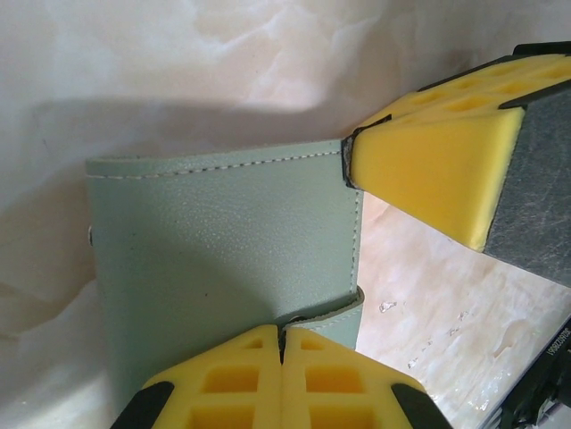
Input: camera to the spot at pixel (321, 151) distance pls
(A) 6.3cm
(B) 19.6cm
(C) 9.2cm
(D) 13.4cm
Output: C
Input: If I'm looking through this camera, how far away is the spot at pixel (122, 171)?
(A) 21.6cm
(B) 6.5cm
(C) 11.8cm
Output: B
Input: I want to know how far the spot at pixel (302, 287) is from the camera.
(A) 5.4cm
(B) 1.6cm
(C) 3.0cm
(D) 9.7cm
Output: D
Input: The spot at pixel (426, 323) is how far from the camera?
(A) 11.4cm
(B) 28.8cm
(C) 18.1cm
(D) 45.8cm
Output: C
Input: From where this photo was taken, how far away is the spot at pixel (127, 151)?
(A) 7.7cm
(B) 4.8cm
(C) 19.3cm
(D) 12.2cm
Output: A
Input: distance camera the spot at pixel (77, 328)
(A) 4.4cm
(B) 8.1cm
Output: B
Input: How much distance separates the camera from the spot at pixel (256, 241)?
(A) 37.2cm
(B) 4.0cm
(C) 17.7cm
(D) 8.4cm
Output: D
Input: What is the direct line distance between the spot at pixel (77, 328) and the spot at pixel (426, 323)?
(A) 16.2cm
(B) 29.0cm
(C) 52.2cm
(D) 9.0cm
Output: A
